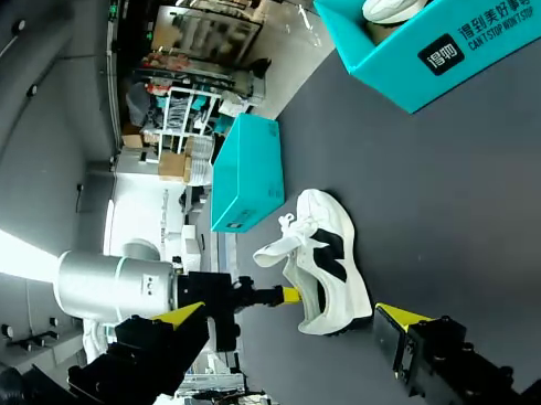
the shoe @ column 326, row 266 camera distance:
1.2ft
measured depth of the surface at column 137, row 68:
8.1ft
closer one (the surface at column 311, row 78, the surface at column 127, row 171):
the surface at column 311, row 78
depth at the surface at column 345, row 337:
1.2ft
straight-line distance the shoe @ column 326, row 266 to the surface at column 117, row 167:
18.1ft
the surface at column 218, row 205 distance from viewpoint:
3.1ft
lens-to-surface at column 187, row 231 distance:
8.7ft
